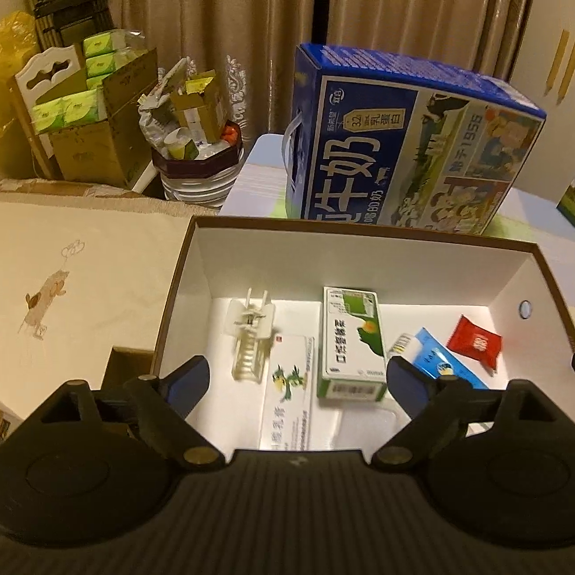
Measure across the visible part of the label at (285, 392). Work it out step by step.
Real size ~ 3.8 cm
Edges: (265, 391), (311, 395)
Apparent size = sqrt((311 - 265)**2 + (395 - 391)**2) = 46 px
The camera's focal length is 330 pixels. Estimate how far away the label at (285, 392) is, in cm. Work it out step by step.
Depth = focal length * real size / apparent size = 330 * 3.8 / 46 = 27.3 cm
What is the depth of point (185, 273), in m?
0.240
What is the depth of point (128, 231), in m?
0.783
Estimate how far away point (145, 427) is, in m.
0.070
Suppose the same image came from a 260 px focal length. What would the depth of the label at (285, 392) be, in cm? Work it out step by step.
Depth = focal length * real size / apparent size = 260 * 3.8 / 46 = 21.5 cm
